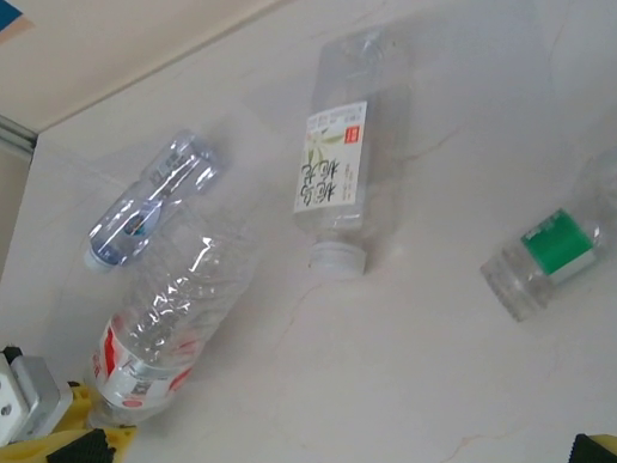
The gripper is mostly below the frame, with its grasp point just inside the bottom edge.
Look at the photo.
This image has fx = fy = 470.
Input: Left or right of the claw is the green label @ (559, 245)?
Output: Right.
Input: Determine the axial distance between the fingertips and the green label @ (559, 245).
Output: 16 cm.
